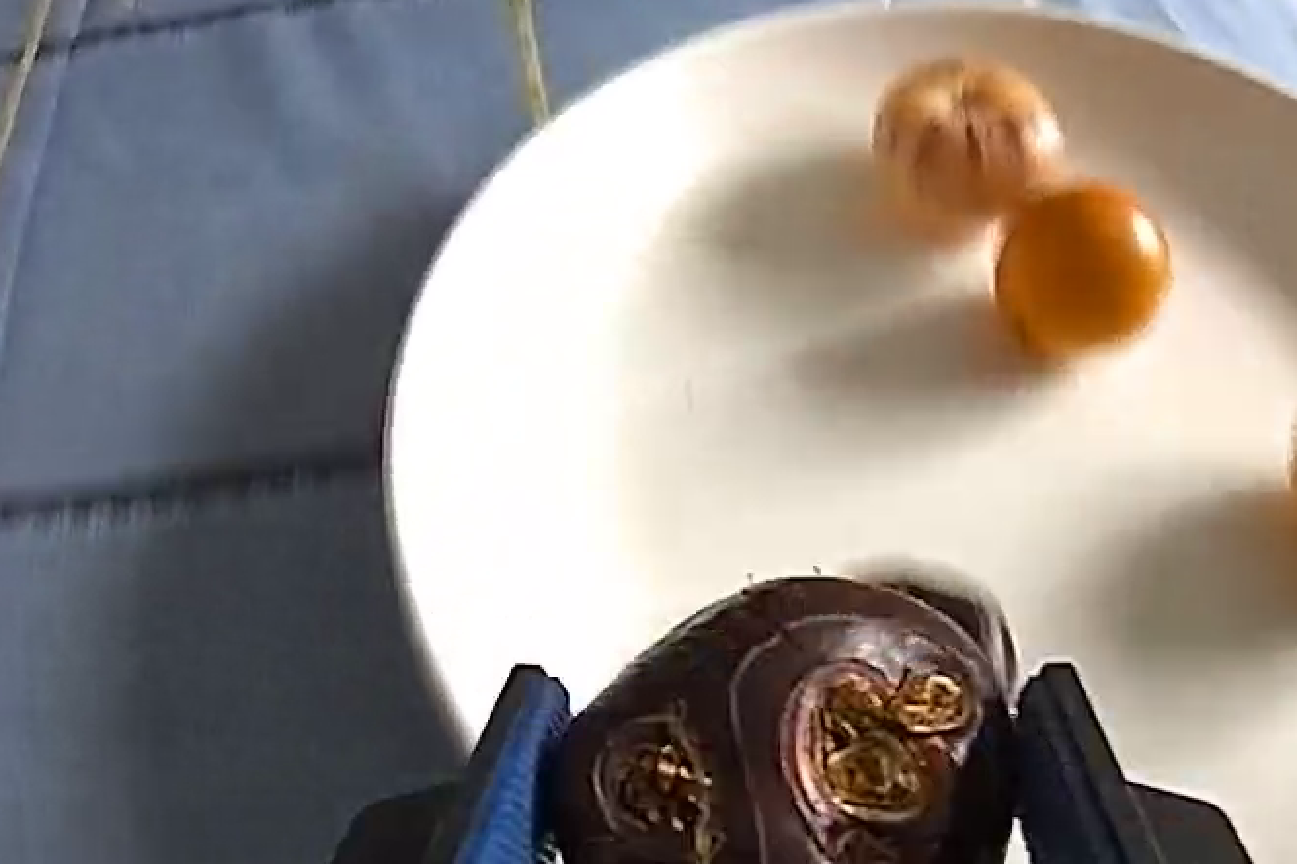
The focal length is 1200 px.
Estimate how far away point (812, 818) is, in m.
0.102
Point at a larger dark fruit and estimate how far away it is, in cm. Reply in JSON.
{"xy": [788, 785], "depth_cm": 10.4}
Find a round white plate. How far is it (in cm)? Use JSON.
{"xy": [681, 371], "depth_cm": 24.9}
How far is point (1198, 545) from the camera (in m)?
0.236
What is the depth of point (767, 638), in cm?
11.3
